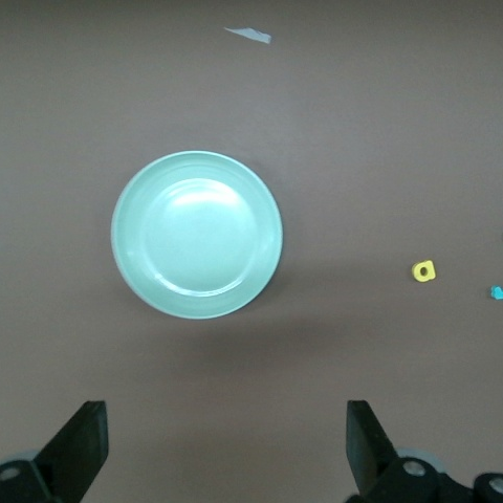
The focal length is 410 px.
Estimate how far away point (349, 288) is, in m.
0.51
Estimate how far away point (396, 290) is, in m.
0.51
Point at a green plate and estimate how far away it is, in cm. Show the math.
Location: (198, 230)
Endpoints: (111, 234), (281, 234)
Size in the image = 281 - 111 = 170 px
Real size ≈ 19.8 cm
Distance from the camera = focal length * real size / size in the image = 410 * 19.8 / 170 = 47.8 cm
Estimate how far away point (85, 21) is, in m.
0.47
